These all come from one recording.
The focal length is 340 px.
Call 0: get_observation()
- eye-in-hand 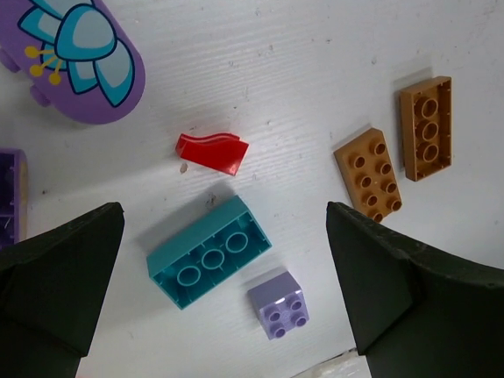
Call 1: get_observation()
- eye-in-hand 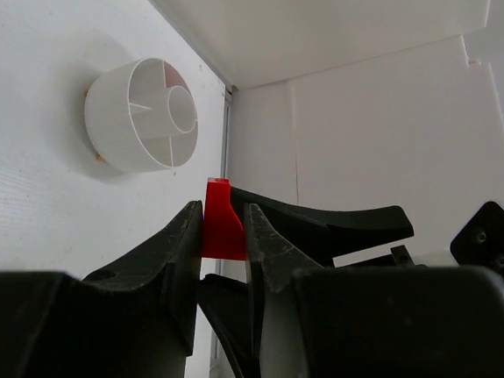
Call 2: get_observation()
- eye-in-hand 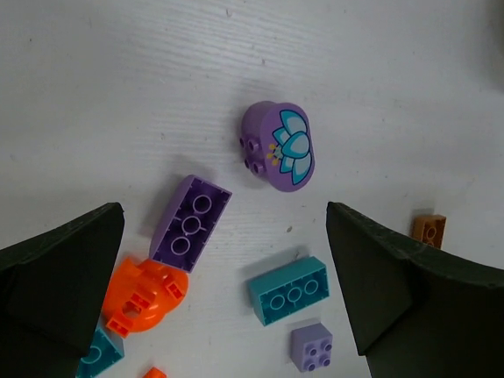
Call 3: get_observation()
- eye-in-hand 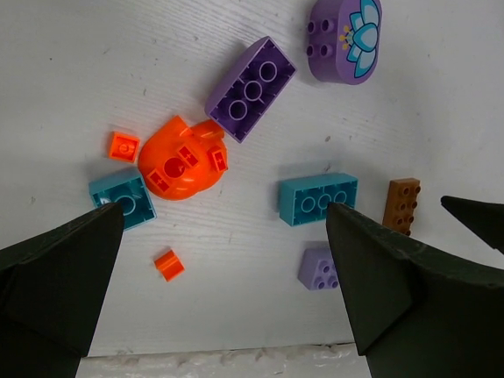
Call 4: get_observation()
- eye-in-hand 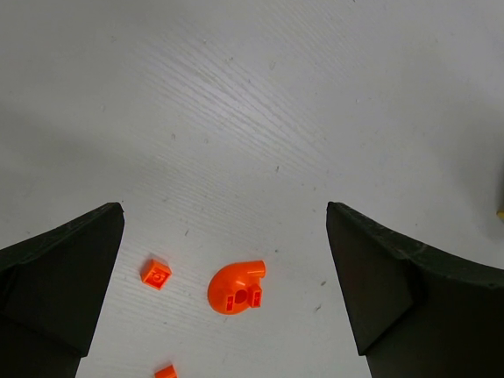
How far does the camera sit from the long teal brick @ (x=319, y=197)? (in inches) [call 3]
10.8 inches

